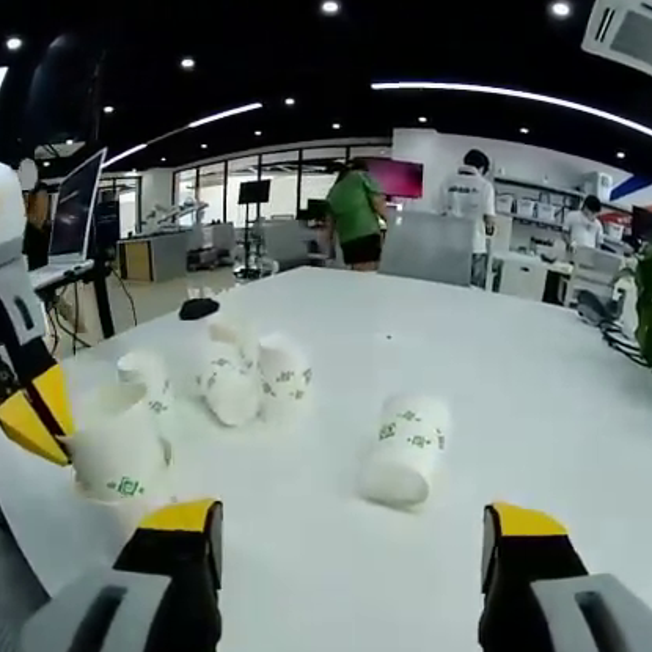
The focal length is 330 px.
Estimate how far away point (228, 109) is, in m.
3.40
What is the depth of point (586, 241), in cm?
306.5
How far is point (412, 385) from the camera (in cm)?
45.0
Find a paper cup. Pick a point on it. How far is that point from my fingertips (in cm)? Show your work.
Where the fingertips would meet: at (378, 484), depth ≈ 12.8 cm
Paper cup: at (283, 366), depth ≈ 33.8 cm
Forward = object depth - fingertip depth = 33.8 - 12.8 = 21.0 cm
Right of the fingertips ≈ -8.1 cm
Down from the fingertips ≈ -3.8 cm
Total distance = √(forward² + right² + down²) = √(21.0² + (-8.1)² + (-3.8)²) = 22.8 cm
